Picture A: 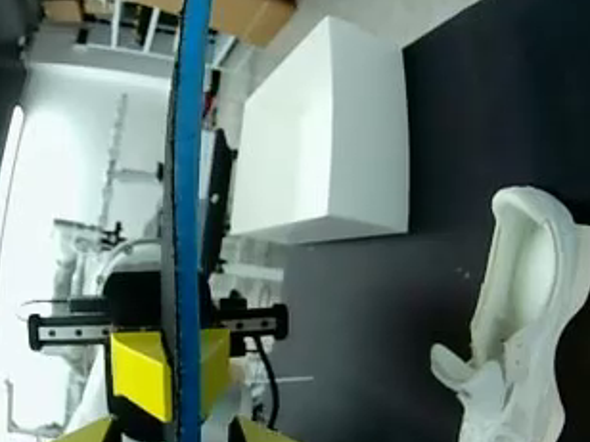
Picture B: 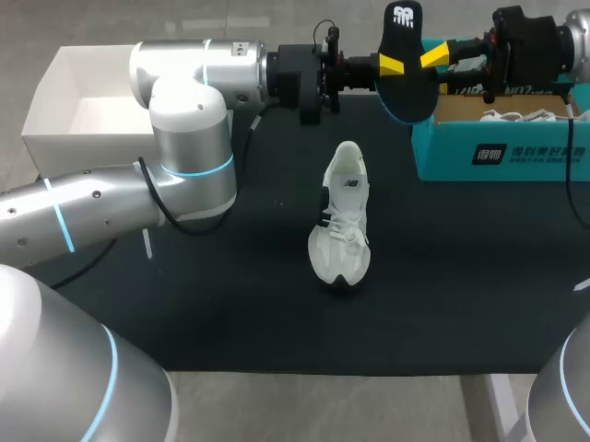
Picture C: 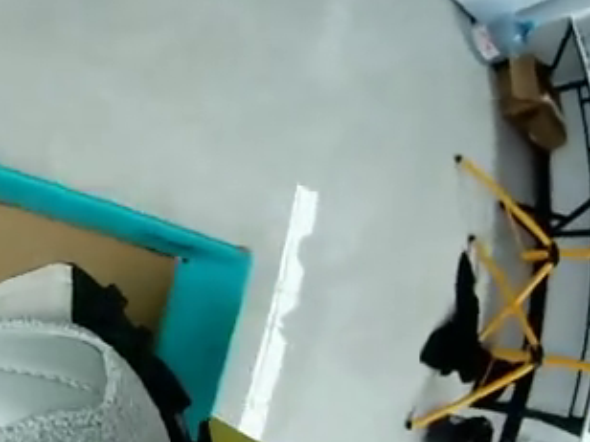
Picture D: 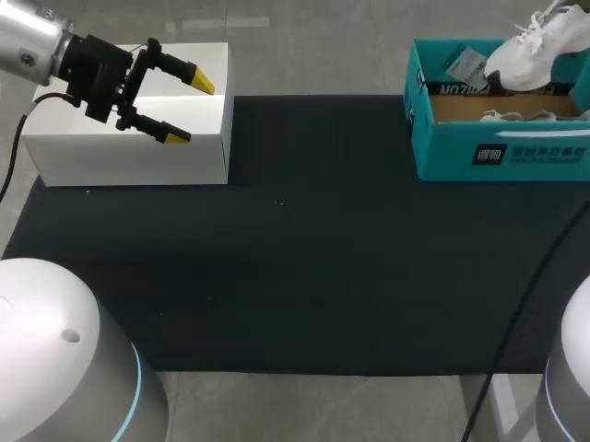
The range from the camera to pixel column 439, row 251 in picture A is 50.5 centimetres.
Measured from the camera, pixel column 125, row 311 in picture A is 20.1 centimetres away.
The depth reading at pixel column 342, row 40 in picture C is 165.1 centimetres.
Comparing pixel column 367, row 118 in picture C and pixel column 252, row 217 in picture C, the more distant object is pixel column 367, row 118 in picture C.
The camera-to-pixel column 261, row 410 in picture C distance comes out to 125.4 centimetres.
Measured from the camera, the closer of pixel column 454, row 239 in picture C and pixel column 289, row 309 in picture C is pixel column 289, row 309 in picture C.
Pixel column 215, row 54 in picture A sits 484.5 centimetres from the camera.
